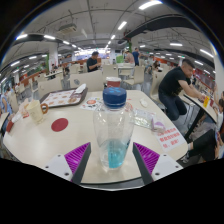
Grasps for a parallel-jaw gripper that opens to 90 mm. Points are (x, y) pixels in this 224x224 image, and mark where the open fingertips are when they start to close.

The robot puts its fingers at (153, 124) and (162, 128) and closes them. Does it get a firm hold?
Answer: No

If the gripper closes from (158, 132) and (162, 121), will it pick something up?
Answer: Yes

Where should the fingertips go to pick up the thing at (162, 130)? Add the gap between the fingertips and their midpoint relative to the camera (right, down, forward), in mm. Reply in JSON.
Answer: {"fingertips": [[148, 122], [167, 130]], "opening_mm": 90, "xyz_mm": [188, 63, 323]}

